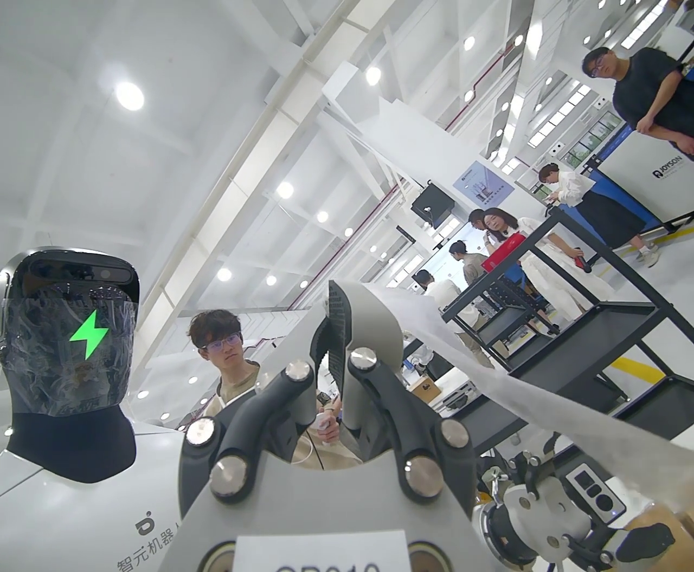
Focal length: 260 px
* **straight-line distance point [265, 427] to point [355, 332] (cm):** 4
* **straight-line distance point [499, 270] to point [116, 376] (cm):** 85
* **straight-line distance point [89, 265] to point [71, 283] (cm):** 3
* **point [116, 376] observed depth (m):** 0.35
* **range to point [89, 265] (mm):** 327
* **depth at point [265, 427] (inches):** 3
